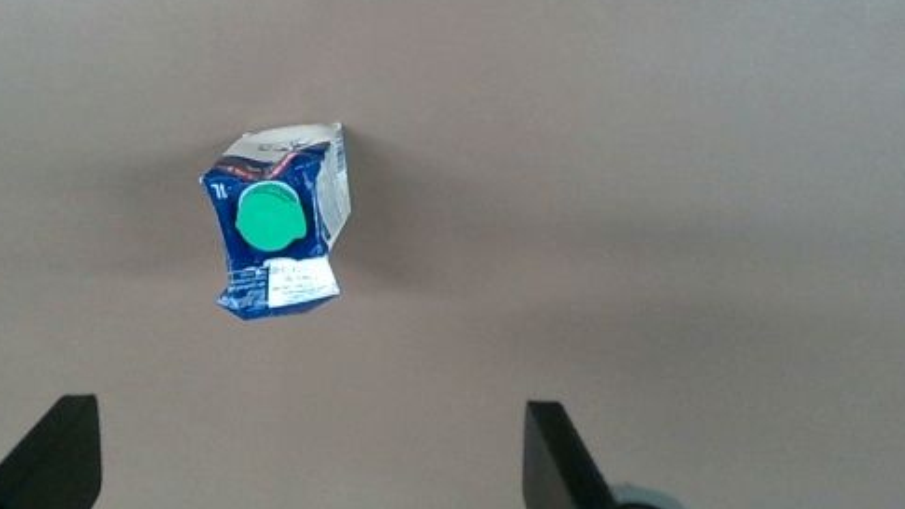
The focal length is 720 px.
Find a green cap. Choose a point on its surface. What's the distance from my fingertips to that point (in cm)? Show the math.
Where the fingertips would meet: at (319, 418), depth ≈ 16.4 cm
Green cap: at (273, 222), depth ≈ 35.0 cm
Forward = object depth − fingertip depth = 35.0 − 16.4 = 18.6 cm
Right of the fingertips ≈ -3.4 cm
Down from the fingertips ≈ -2.7 cm
Distance = √(forward² + right² + down²) = √(18.6² + (-3.4)² + (-2.7)²) = 19.1 cm
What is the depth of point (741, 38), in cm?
53.5
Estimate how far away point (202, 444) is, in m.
0.58
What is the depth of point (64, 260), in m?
0.56
